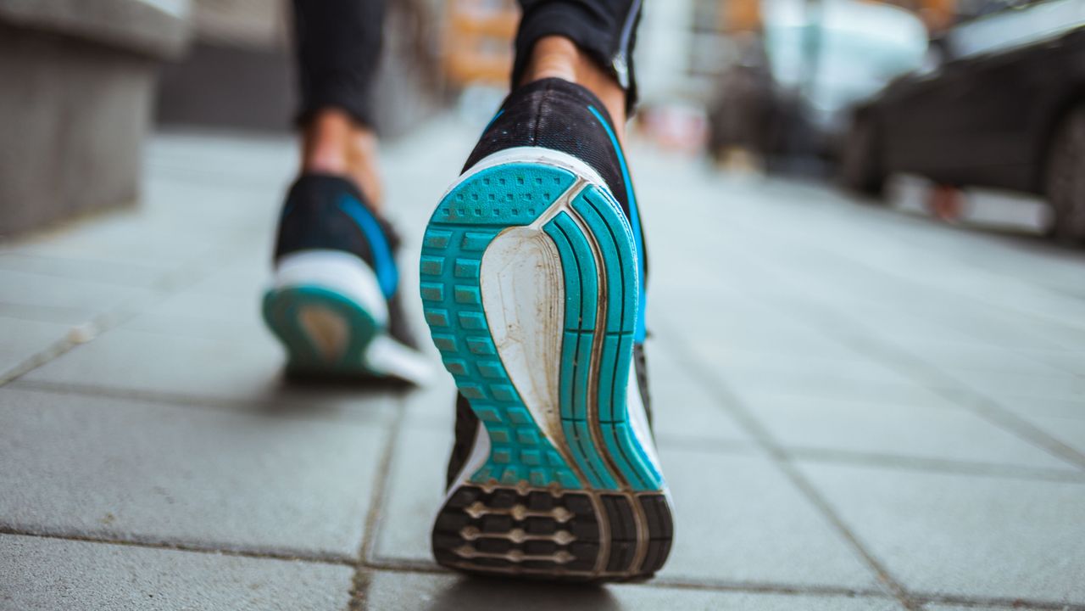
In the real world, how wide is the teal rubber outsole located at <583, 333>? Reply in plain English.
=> About 7.7 centimeters, judging by the image.
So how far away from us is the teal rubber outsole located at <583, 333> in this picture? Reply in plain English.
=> About 45.4 centimeters from the camera.
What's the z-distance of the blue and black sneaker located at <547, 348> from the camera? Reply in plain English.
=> 45.8 centimeters or so.
